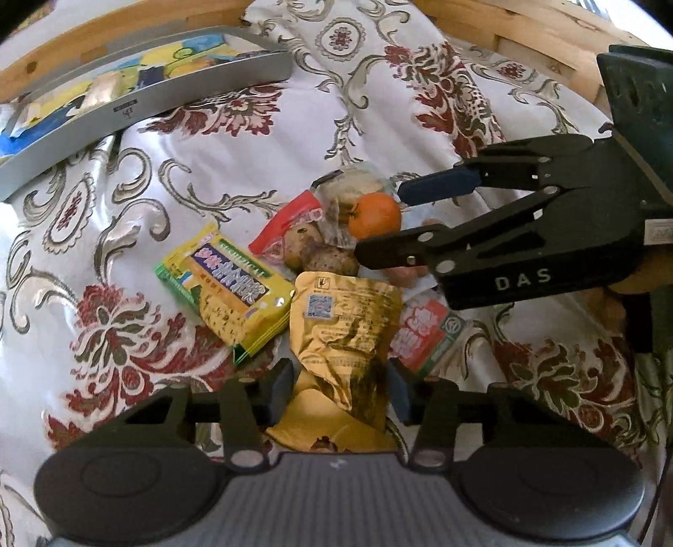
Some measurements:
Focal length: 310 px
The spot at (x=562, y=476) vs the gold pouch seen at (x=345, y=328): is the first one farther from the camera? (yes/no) No.
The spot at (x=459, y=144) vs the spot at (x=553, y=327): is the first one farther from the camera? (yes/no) Yes.
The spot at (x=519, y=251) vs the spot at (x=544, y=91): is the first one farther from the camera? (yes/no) No.
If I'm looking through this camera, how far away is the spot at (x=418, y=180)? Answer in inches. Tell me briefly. Somewhere near 7.2 inches.
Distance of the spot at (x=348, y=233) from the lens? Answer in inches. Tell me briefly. Depth: 7.6 inches.
